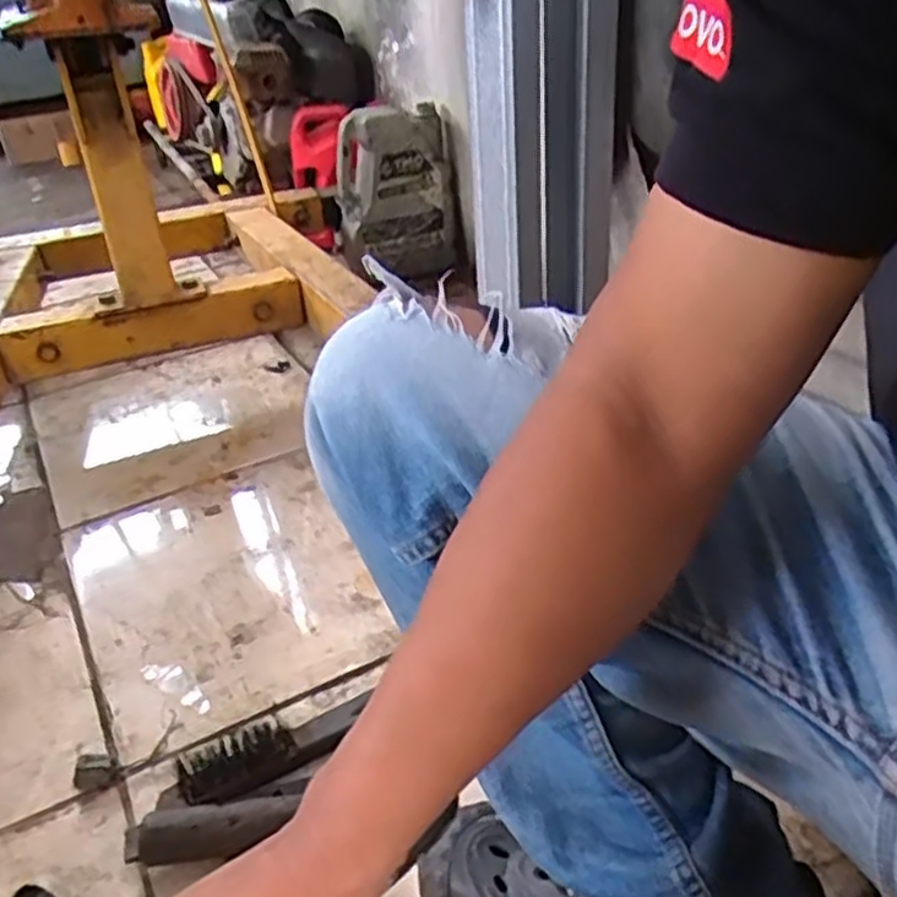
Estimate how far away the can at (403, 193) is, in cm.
157.1
